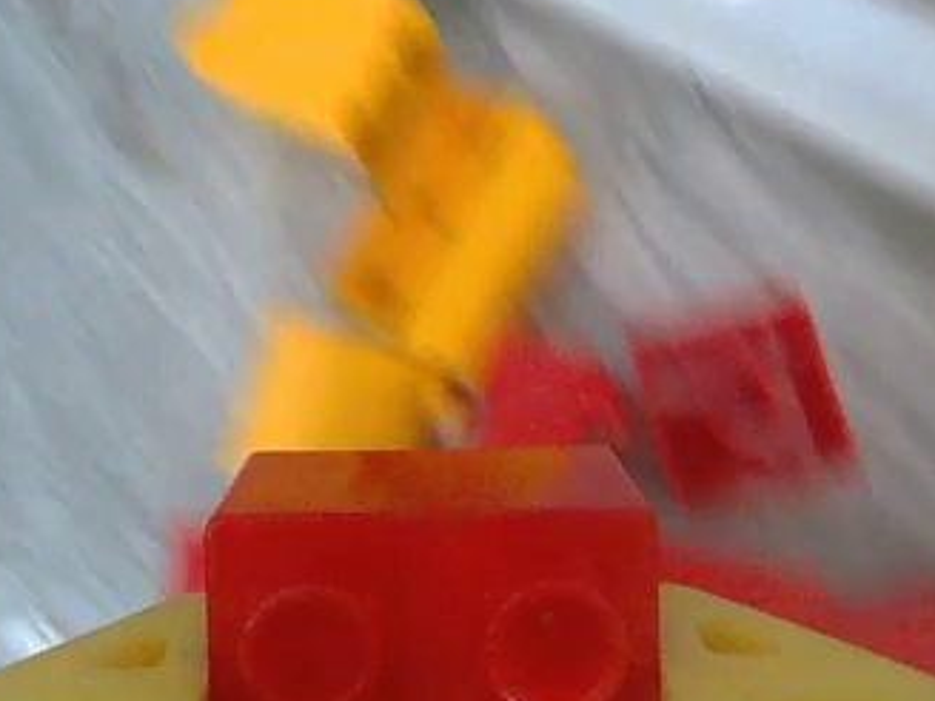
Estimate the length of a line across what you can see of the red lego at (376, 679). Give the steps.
Actual size ≈ 3.0 cm
Edges: (209, 679), (659, 679)
Size in pixels = 659 − 209 = 450 px
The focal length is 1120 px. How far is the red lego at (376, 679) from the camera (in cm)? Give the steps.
Depth = focal length × actual size / size in pixels = 1120 × 3.0 / 450 = 7.5 cm
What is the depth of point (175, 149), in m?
0.249
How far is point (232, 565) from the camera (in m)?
0.072
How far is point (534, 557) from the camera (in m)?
0.071
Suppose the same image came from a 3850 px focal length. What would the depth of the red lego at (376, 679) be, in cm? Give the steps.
Depth = focal length × actual size / size in pixels = 3850 × 3.0 / 450 = 25.7 cm
